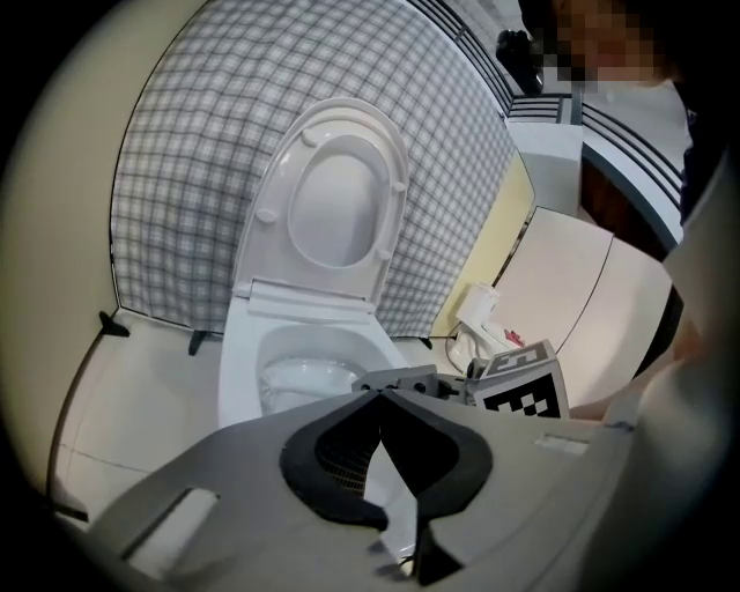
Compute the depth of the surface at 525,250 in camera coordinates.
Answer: Close to 143.9 cm.
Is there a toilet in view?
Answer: Yes.
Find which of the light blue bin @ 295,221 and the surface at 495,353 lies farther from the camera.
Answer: There isn't a light blue bin in this view.
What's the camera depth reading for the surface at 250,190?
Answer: Depth: 44.7 cm.
